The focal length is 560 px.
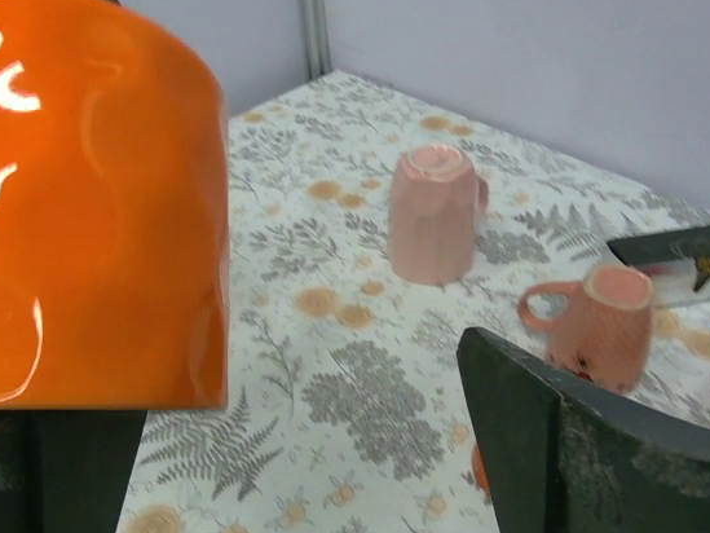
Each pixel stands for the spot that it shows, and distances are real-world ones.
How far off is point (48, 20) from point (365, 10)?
78.3cm

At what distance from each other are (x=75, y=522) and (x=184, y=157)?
7.1cm

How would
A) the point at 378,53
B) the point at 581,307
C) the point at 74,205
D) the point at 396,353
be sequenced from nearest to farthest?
the point at 74,205 < the point at 581,307 < the point at 396,353 < the point at 378,53

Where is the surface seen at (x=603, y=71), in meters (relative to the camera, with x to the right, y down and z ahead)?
(0.259, -0.204, 0.608)

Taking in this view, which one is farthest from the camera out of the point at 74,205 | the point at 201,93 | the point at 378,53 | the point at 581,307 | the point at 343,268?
the point at 378,53

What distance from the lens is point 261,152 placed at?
2.400ft

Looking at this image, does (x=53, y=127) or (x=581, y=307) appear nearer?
(x=53, y=127)

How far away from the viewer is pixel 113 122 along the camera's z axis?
0.10 m

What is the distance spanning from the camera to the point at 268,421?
0.43 metres

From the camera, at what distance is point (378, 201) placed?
63.7 cm

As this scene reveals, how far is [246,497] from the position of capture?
38.3 centimetres

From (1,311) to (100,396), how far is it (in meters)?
0.02

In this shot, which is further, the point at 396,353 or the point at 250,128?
the point at 250,128

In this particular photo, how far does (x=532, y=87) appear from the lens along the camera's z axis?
67.8 centimetres

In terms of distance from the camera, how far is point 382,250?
57.2cm

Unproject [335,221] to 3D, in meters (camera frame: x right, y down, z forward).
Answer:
(-0.022, -0.048, 0.611)

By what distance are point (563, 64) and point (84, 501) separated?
25.96 inches

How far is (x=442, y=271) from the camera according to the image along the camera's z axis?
0.52 meters

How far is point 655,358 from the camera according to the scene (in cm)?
45.8

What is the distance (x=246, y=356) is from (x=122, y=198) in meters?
0.39

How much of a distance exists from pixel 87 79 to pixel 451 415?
379 millimetres

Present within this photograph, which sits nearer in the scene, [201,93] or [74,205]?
[74,205]

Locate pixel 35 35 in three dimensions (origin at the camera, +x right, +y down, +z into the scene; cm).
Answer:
(-5.7, -4.1, 9.5)
